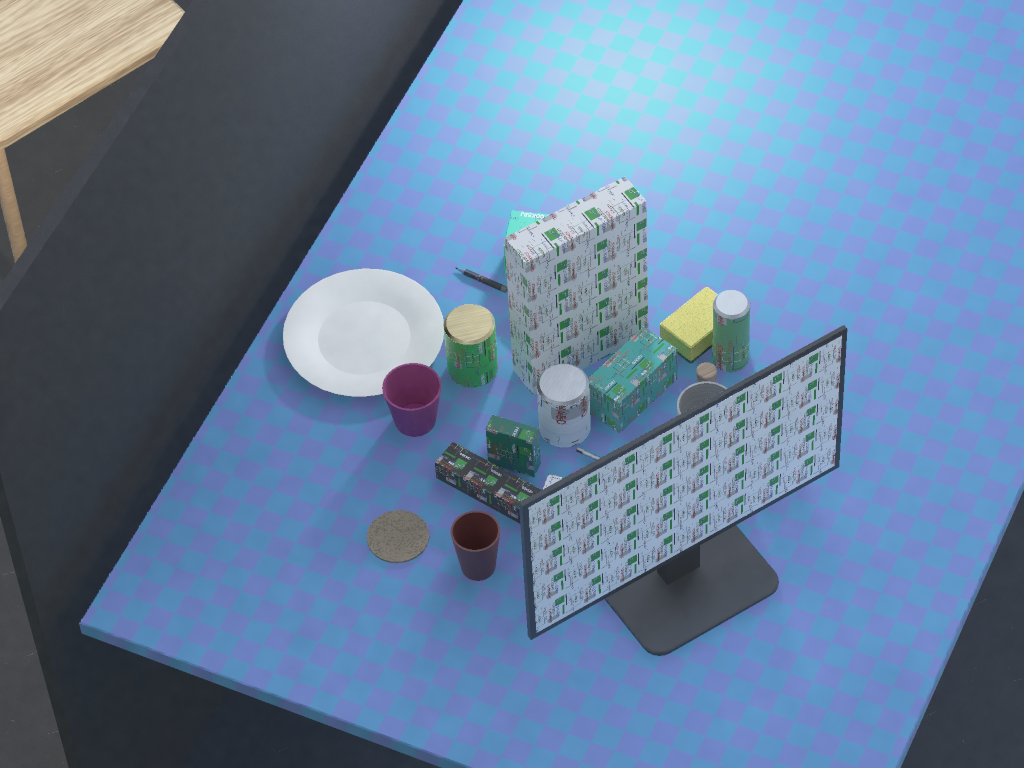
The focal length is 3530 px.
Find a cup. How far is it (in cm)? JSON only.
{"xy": [476, 543], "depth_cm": 494.6}
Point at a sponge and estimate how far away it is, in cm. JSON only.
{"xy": [691, 326], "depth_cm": 513.9}
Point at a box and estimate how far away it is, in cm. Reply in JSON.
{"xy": [578, 282], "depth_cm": 498.7}
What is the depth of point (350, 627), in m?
4.898
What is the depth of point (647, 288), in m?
5.096
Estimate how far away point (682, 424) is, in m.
4.609
